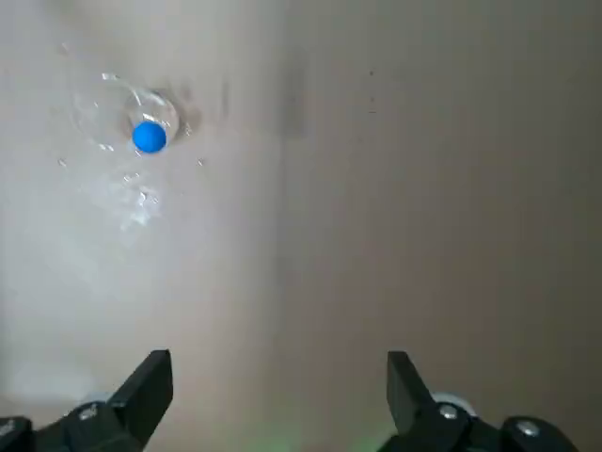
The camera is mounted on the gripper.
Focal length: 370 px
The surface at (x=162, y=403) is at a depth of 5 in.
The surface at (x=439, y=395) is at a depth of 25 in.
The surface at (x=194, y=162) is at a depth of 23 in.
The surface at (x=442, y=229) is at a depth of 23 in.
